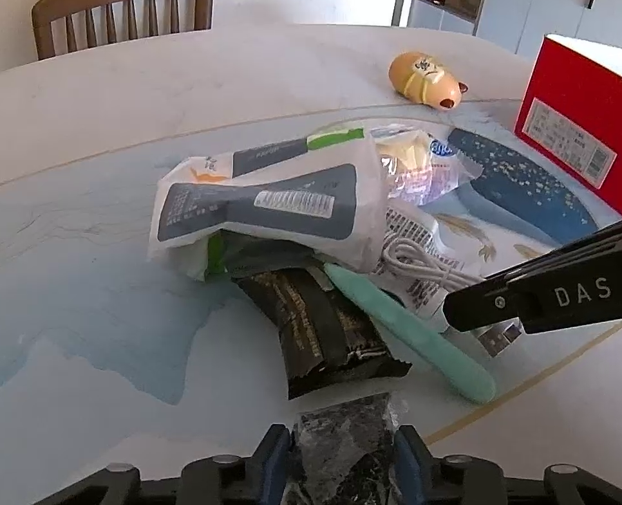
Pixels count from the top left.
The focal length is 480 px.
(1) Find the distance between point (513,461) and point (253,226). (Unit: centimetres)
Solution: 15.1 cm.
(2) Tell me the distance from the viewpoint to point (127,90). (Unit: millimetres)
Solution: 436 mm.
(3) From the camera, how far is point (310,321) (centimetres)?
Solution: 19.3 cm.
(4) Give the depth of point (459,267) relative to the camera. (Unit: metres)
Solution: 0.267 m.
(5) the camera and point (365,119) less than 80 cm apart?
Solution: Yes.
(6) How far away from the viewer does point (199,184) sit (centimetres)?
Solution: 23.5 cm.
